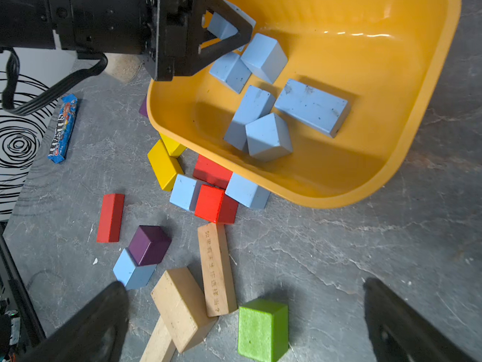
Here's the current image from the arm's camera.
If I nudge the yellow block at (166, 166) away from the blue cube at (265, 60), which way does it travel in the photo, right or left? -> left
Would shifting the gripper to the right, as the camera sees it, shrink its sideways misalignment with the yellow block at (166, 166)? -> no
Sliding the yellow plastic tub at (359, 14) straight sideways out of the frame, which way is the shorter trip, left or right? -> right
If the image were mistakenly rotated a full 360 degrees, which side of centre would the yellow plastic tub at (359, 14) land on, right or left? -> right
